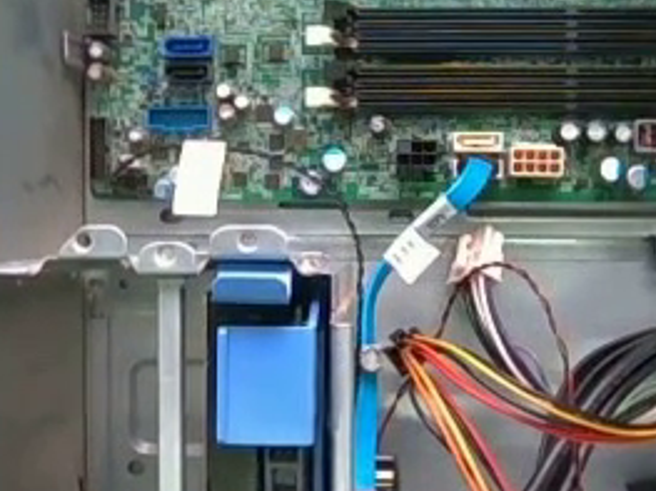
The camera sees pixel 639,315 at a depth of 14.2 inches.
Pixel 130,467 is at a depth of 14.7 inches.
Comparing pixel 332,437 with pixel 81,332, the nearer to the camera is pixel 332,437.
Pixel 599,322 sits 14.2 inches from the camera.
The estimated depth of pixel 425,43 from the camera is 13.7 inches.
